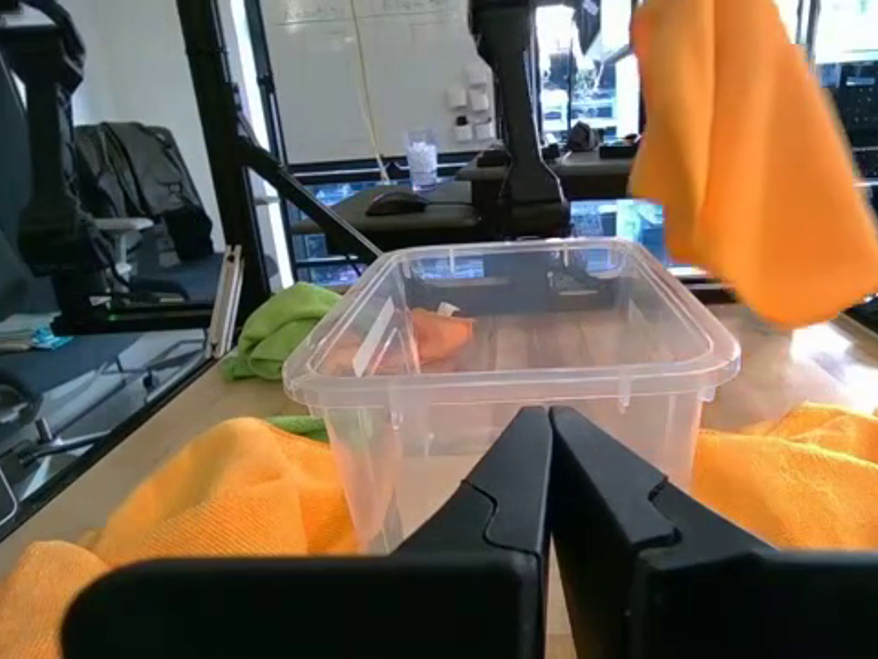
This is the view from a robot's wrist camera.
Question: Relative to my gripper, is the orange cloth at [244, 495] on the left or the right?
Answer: left

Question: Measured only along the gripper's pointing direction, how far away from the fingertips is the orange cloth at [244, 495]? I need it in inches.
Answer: 5.9

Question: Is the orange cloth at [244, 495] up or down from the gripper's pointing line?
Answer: down

